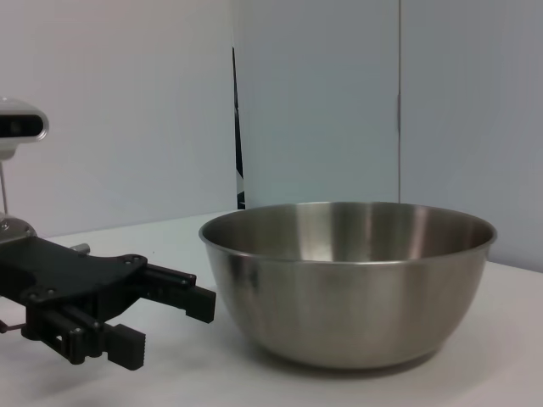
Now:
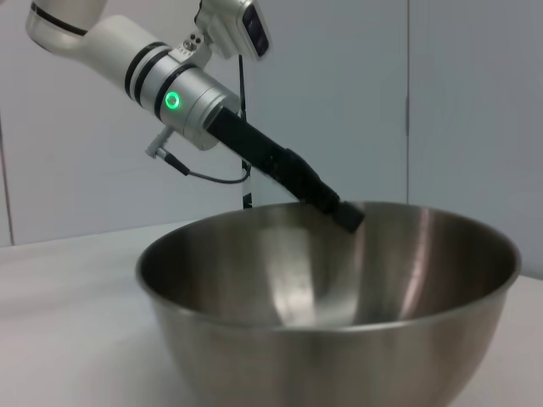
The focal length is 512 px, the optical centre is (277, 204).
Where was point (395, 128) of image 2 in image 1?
[385, 124]
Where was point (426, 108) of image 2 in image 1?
[415, 105]
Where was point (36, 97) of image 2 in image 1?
[29, 95]
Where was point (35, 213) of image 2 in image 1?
[30, 211]
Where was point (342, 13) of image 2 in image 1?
[332, 12]
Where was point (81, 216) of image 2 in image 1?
[76, 214]
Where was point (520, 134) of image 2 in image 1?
[505, 129]
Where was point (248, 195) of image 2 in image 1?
[241, 193]
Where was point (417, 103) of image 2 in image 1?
[406, 100]
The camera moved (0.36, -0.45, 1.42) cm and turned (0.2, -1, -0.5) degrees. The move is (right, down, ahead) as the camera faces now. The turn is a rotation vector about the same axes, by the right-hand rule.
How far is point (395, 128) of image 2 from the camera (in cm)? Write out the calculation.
Match in image 1: (385, 124)
Lens distortion: small
With the camera's turn undone = (385, 124) rotated by (-0.2, 1, 0.5) degrees = (395, 127)
Shift in y = 127 - 128 = -1 px, too small to triangulate
Depth ≈ 72.5 cm
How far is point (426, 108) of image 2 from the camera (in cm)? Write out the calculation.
Match in image 1: (415, 105)
Lens distortion: small
With the camera's turn undone = (415, 105) rotated by (-0.2, 1, 0.5) degrees = (425, 108)
Shift in x = 425 - 426 = -1 px, too small to triangulate
Depth ≈ 67.6 cm
